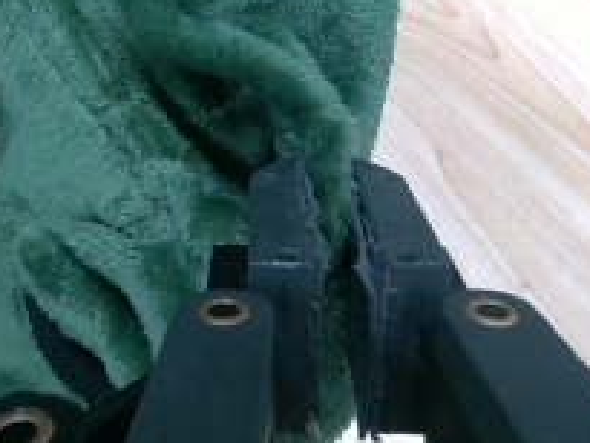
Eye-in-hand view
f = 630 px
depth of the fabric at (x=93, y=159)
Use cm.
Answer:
About 11.4 cm
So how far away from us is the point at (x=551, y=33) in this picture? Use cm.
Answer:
About 26.0 cm
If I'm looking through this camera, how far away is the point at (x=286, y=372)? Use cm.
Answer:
About 7.9 cm
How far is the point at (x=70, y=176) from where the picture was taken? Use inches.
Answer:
About 4.6 in
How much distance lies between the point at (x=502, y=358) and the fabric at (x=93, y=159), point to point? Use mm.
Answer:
About 81 mm
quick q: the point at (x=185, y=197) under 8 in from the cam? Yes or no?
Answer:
Yes
